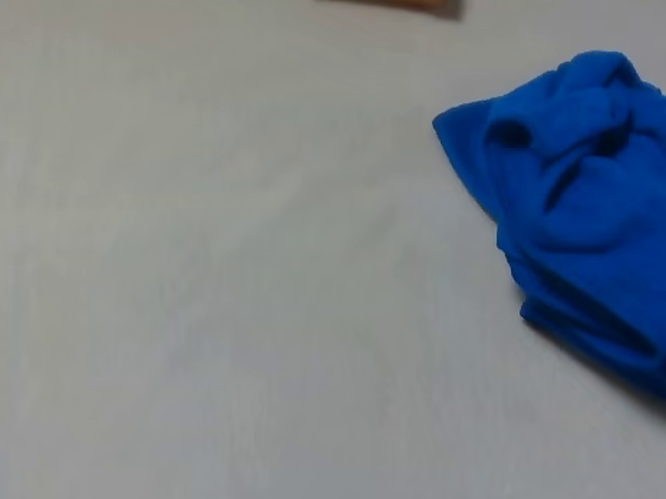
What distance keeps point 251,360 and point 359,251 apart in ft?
0.249

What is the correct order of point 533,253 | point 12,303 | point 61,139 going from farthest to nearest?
point 61,139, point 12,303, point 533,253

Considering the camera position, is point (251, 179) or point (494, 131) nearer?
point (494, 131)

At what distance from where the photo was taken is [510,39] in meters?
0.493

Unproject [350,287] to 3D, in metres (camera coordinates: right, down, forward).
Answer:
(0.008, 0.018, 0.410)

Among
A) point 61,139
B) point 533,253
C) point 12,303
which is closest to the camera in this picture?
point 533,253

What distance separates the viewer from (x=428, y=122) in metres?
0.463

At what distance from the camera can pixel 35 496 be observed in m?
0.356

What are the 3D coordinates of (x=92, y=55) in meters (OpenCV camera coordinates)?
(-0.135, -0.110, 0.488)

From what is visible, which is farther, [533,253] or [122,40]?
[122,40]

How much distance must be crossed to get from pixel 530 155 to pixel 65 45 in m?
0.277

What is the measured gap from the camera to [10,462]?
36.4cm

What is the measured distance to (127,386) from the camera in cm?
38.3

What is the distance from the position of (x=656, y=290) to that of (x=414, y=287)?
110 mm

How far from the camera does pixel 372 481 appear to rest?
0.362 m

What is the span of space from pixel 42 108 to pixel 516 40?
26.2cm

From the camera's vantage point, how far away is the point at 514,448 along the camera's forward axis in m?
0.370

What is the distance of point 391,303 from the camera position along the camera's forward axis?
406 millimetres

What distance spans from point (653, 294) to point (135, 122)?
272 millimetres

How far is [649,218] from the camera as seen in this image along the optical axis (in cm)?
34.6

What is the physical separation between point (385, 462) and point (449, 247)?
11.1 cm

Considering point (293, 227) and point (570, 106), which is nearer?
point (570, 106)

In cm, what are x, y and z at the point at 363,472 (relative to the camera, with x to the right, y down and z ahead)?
(1.3, 9.3, 36.4)
